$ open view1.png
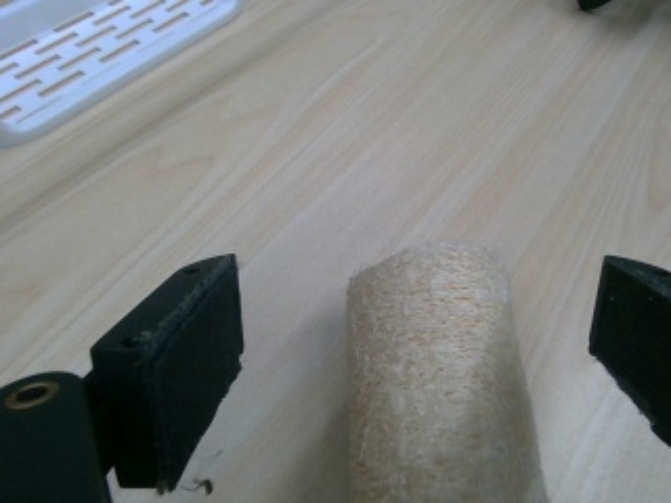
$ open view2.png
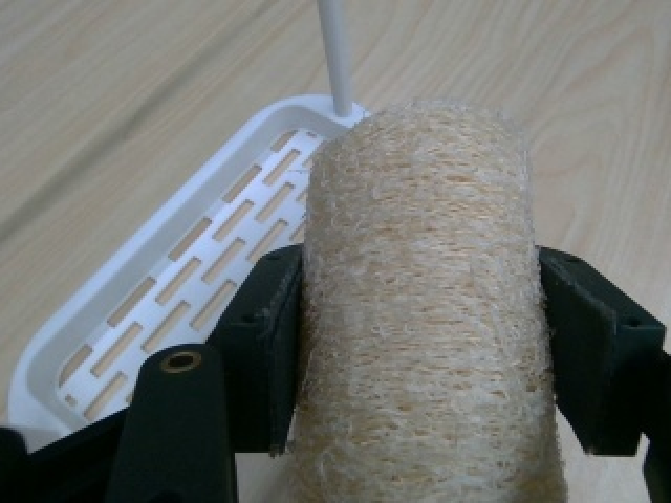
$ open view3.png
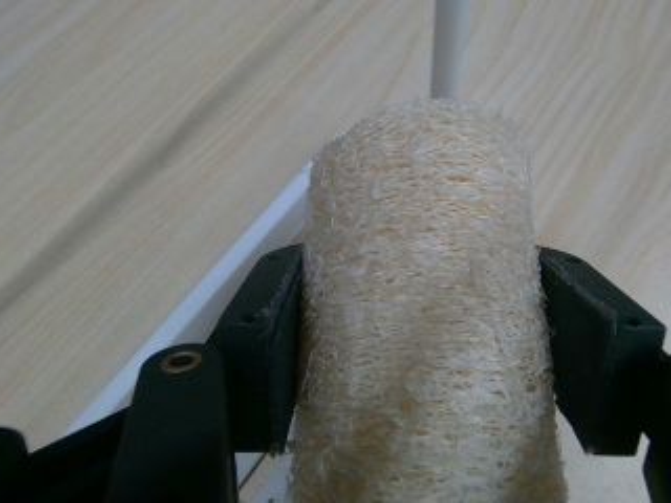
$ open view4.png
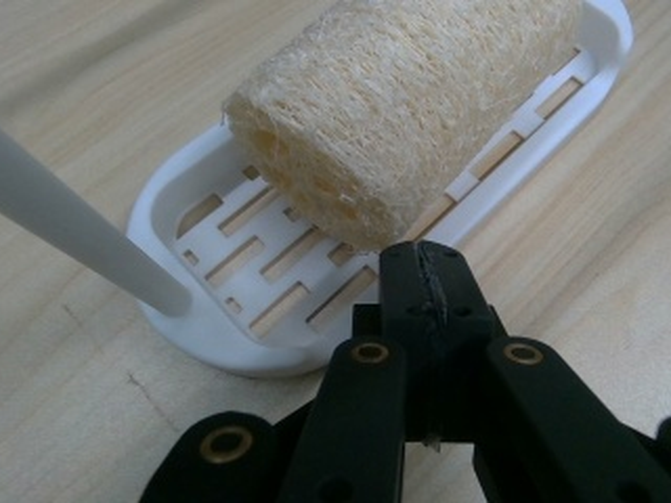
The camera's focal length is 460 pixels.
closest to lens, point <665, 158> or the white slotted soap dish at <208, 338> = The white slotted soap dish at <208, 338>
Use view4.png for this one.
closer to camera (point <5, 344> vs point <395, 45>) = Point <395, 45>
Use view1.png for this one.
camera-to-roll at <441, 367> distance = 10 centimeters
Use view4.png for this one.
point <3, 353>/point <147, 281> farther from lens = Point <3, 353>
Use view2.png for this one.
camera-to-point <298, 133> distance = 21 centimeters
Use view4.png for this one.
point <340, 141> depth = 9 centimeters
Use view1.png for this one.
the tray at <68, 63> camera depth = 23 centimeters
